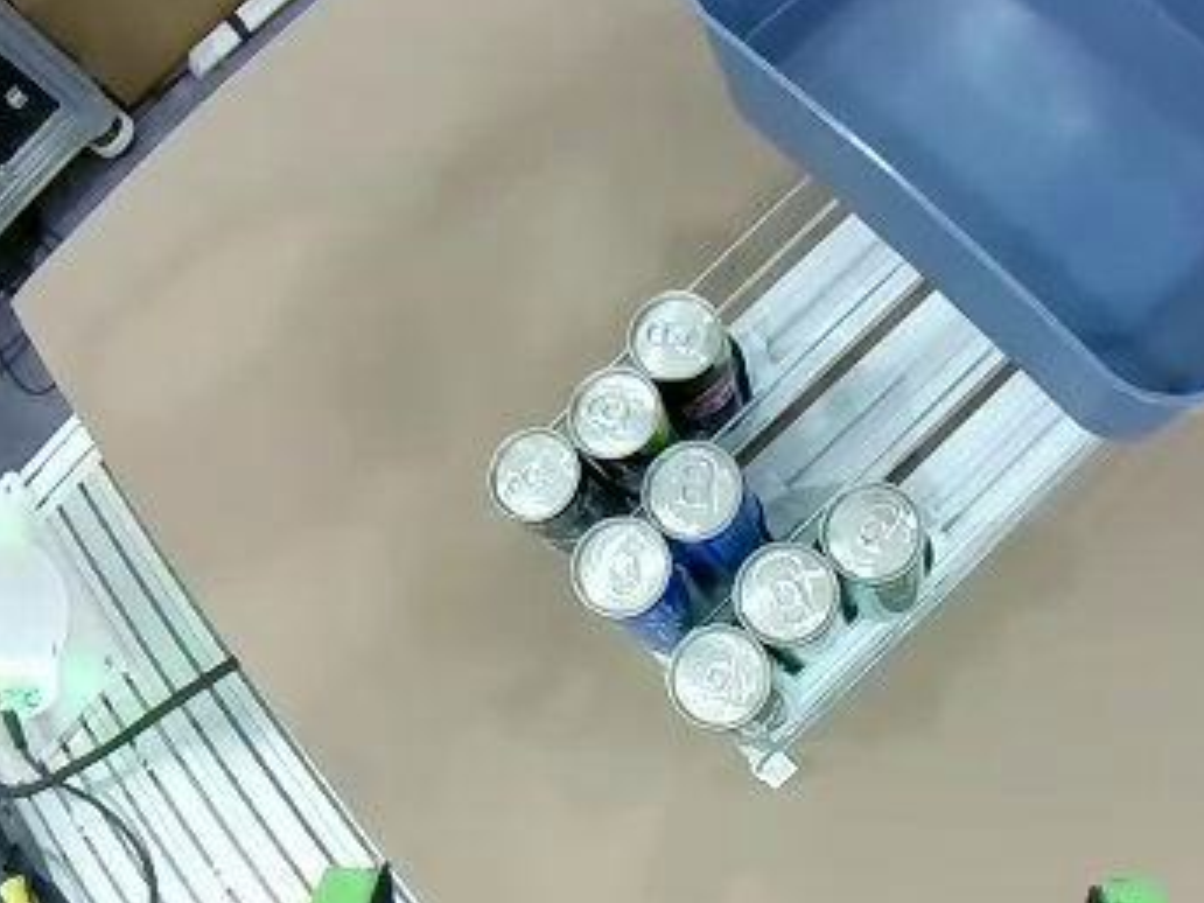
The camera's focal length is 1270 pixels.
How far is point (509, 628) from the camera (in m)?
0.79
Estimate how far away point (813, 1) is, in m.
0.56
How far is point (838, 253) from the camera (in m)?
0.79
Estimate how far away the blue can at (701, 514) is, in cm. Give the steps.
Physical span ≈ 4.6 cm
Edges: (669, 538), (743, 485)
Apparent span = √((743 − 669)² + (538 − 485)²) = 91 px
Depth = focal length × physical span ÷ apparent span = 1270 × 4.6 ÷ 91 = 64.2 cm
